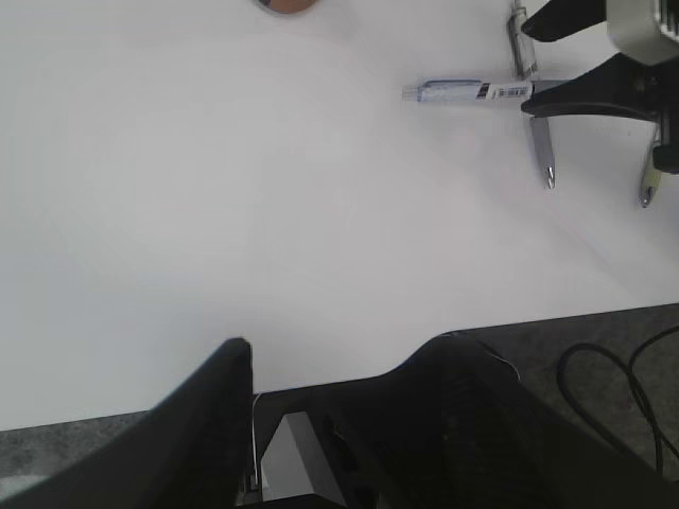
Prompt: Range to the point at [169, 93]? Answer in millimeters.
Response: Depth: 341 millimeters.

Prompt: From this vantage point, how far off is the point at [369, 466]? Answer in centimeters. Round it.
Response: Roughly 71 centimeters.

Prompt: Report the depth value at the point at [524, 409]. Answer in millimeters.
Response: Depth: 86 millimeters.

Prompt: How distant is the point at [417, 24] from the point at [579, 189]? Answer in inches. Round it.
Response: 7 inches

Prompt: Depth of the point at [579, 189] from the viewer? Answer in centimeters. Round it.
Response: The depth is 41 centimeters.

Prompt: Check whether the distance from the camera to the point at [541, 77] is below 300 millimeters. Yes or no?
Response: No.

